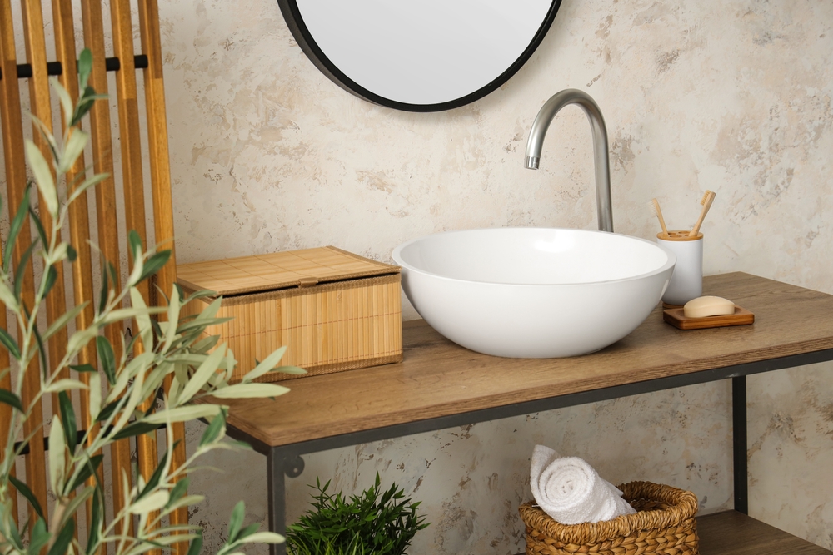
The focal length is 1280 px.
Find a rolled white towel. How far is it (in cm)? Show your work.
Position in the image: (573, 489)
Opposite edges: (531, 467), (631, 513)
Size in the image = √((631 − 531)² + (513 − 467)²) = 110 px
Actual size ≈ 16.9 cm
Distance = focal length × actual size ÷ size in the image = 1280 × 16.9 ÷ 110 = 196.7 cm
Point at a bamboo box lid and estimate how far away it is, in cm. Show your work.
Position in the image: (278, 271)
Opposite edges: (177, 278), (398, 266)
Size in the image = √((398 − 177)² + (278 − 266)²) = 221 px
Actual size ≈ 31.1 cm
Distance = focal length × actual size ÷ size in the image = 1280 × 31.1 ÷ 221 = 180.1 cm
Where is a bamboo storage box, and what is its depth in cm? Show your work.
Position in the image: (303, 309)
Opposite edges: (183, 289), (400, 321)
Size in the image = √((400 − 183)² + (321 − 289)²) = 219 px
Actual size ≈ 30.0 cm
Distance = focal length × actual size ÷ size in the image = 1280 × 30.0 ÷ 219 = 175.3 cm
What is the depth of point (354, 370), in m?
1.781
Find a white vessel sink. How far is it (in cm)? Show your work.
Position in the image: (533, 288)
Opposite edges: (403, 285), (663, 290)
Size in the image = √((663 − 403)² + (290 − 285)²) = 260 px
Actual size ≈ 36.1 cm
Distance = focal length × actual size ÷ size in the image = 1280 × 36.1 ÷ 260 = 177.7 cm
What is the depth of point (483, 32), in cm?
205.8
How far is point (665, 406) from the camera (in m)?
2.384
